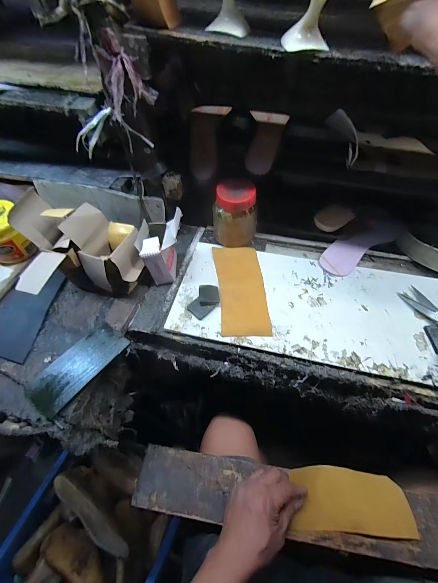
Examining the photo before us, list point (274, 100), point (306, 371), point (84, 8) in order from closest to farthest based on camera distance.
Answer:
point (84, 8) < point (306, 371) < point (274, 100)

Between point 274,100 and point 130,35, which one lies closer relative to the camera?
point 130,35

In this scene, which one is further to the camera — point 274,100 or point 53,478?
point 53,478

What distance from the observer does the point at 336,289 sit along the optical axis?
0.460 meters

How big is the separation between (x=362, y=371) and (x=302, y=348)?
0.290 ft

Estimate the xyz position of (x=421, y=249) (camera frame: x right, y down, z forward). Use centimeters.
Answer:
(36.6, -7.5, 47.1)

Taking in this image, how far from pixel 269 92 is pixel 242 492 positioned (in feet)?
2.471

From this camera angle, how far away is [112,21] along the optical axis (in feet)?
0.925

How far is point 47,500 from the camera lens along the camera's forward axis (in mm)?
706

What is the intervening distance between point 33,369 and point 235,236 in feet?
1.326

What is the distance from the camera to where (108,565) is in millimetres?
608

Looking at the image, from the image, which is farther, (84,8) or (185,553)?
(185,553)

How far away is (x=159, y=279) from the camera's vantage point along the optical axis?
1.570 ft

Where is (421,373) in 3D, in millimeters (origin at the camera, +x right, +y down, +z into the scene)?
(289, 118, 374)

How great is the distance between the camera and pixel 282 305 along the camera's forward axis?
446mm

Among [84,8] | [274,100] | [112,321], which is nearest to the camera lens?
[84,8]

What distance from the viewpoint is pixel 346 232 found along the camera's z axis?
1.758 feet

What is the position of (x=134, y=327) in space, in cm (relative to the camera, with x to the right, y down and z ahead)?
(-14.5, 6.2, 44.6)

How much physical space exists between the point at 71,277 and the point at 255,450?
18.86 inches

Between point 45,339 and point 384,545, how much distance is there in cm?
60.8

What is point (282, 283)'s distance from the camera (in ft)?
1.544

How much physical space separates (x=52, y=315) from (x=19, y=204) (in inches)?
7.43

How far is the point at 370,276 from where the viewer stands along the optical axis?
0.472 metres
